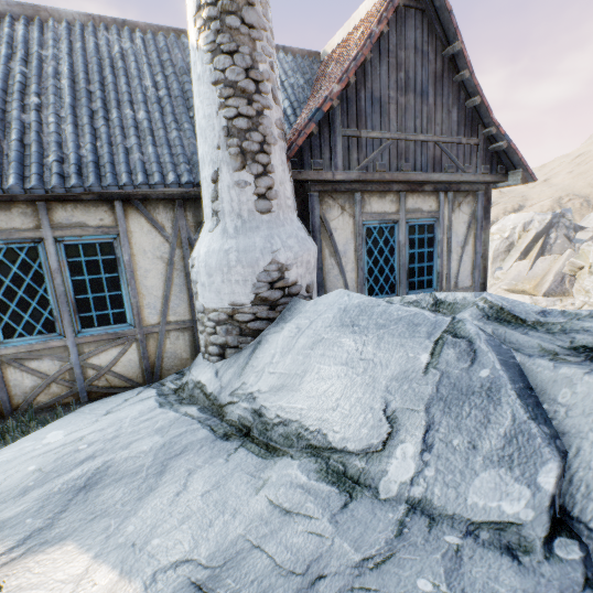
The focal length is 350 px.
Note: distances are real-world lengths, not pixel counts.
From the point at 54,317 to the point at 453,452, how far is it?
16.7ft

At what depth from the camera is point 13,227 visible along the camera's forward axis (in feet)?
15.1

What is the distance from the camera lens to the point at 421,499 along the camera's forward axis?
85.1 inches

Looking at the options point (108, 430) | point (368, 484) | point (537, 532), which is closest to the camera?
point (537, 532)

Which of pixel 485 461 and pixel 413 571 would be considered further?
pixel 485 461

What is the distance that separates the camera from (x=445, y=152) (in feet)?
19.6

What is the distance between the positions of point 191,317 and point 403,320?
3536mm

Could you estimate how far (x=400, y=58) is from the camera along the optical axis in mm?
5453

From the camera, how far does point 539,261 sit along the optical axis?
92.0 ft

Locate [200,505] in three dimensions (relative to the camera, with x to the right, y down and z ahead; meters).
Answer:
(-0.70, 1.53, 2.52)

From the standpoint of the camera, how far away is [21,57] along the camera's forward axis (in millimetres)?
5430

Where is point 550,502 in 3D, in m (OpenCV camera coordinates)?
(1.40, 1.13, 1.82)

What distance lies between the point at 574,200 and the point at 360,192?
2034 inches

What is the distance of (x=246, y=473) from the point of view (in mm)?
2772

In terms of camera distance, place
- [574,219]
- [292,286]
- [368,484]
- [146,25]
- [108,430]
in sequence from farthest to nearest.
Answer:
[574,219], [146,25], [292,286], [108,430], [368,484]

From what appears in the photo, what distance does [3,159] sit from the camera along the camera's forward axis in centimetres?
438

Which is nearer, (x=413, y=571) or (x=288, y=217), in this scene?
(x=413, y=571)

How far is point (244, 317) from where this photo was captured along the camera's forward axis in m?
4.32

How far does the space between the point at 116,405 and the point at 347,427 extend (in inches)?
130

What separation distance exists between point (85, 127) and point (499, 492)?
610 centimetres

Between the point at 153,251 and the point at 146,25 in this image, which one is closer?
the point at 153,251

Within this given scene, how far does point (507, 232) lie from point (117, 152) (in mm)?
34850

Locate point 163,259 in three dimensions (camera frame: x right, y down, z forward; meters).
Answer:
(-1.93, -0.52, 5.29)
